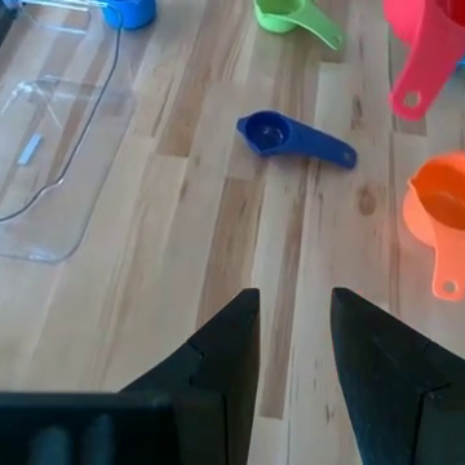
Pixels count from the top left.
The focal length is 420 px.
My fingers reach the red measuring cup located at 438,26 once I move 9.7 centimeters right, 8.9 centimeters up and 18.7 centimeters forward.
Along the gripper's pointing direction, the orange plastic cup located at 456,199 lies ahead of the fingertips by 32.8 centimeters.
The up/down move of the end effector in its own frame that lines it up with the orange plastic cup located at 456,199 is 5.8 centimeters down.
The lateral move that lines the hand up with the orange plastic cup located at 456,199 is 19.2 centimeters right.
